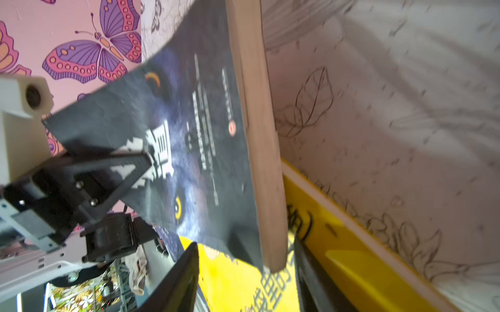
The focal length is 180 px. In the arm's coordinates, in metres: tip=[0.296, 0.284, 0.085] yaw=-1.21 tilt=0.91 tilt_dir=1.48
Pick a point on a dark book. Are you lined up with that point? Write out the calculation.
Dark book: pixel (209, 192)
Spot straight below the gripper: (243, 252)
Offset right in the image: about -0.028 m
Offset up in the image: about 0.025 m
Image right, in the arm's axes = (cos(yaw), sin(yaw)) = (cos(-1.21), sin(-1.21)) = (0.353, -0.936)
Image up, in the arm's axes = (-sin(yaw), cos(yaw)) = (0.936, 0.353)
Move = offset right * image right + offset up * image up = -0.028 * (0.353, -0.936) + 0.025 * (0.936, 0.353) = (0.014, 0.035) m
Goal = tip + move = (0.296, 0.284) + (0.014, 0.035) = (0.310, 0.319) m
Length of the move = sqrt(0.014^2 + 0.035^2) = 0.038 m
Lined up (within 0.02 m)? 0.038 >= 0.02, so no
